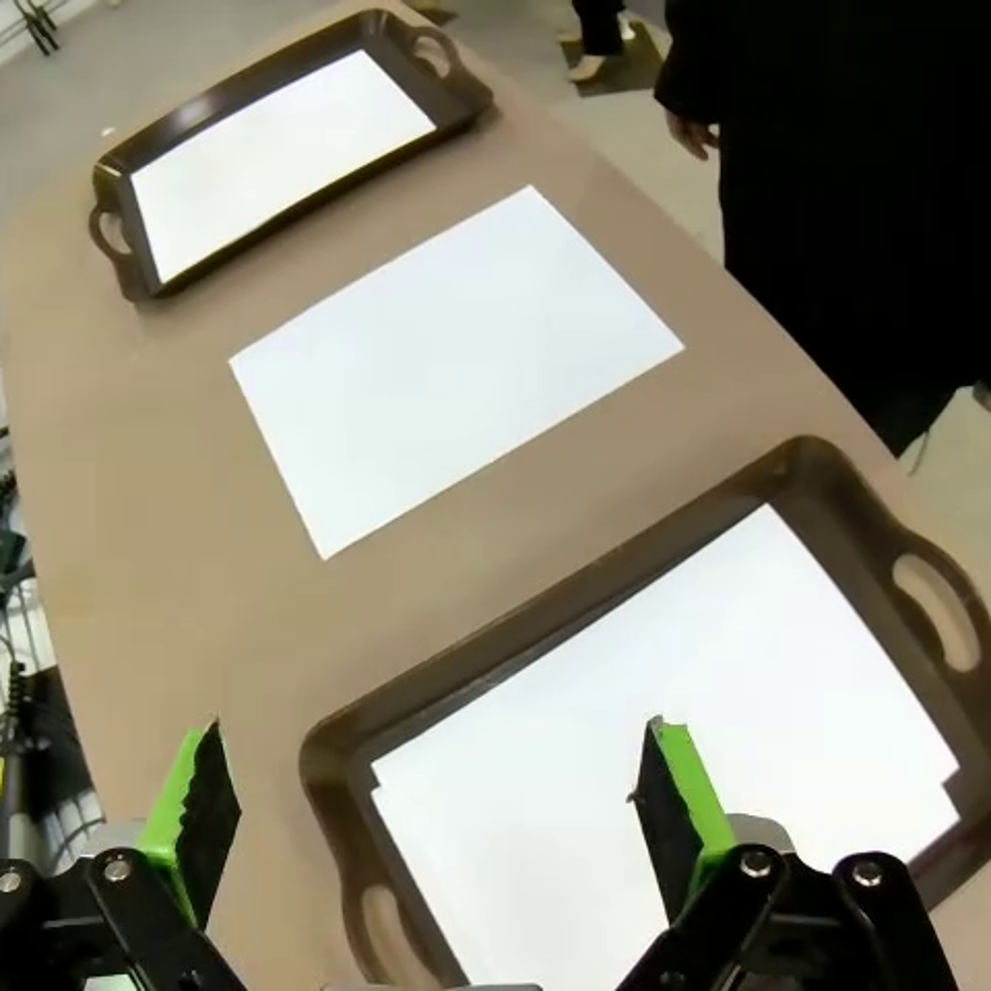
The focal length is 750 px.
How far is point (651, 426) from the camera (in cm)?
48.7
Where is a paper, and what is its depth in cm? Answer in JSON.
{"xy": [498, 329], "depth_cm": 54.5}
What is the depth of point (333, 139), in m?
0.67
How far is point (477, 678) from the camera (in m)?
0.44
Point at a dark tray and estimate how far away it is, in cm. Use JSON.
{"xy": [806, 480], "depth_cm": 43.4}
